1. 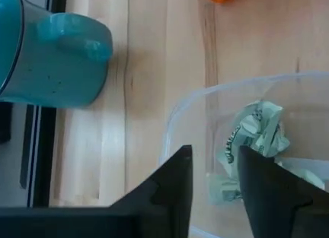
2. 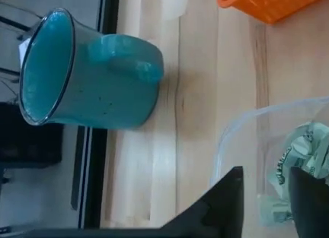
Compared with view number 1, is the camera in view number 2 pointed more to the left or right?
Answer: left
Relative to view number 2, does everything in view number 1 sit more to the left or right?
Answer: left
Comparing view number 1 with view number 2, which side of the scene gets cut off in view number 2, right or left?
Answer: right
